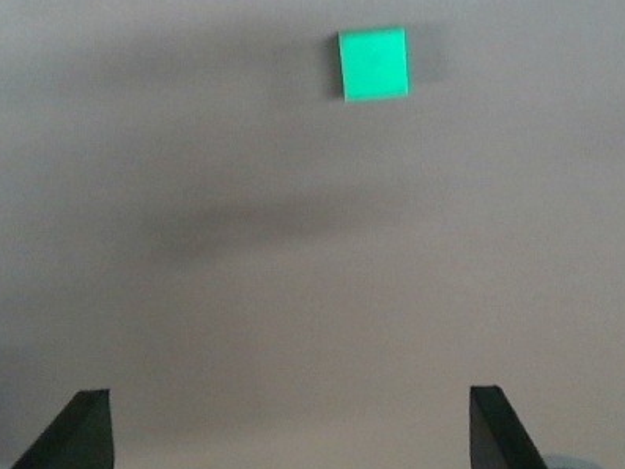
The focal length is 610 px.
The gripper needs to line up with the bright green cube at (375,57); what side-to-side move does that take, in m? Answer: 0.037 m to the right.
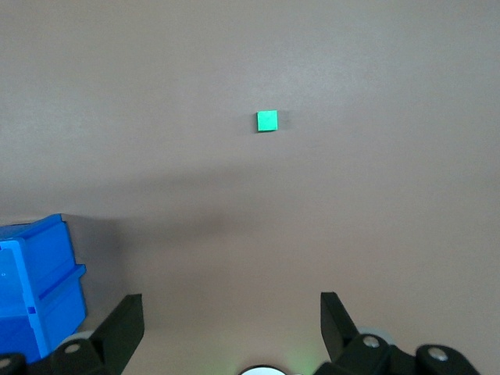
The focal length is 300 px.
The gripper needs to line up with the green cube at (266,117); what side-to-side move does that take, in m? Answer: 0.041 m to the right.
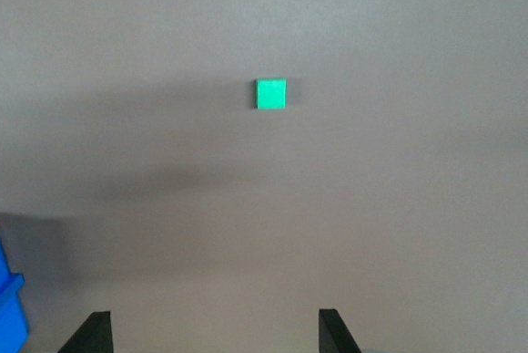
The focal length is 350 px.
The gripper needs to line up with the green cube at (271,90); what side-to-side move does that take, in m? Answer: 0.055 m to the right.
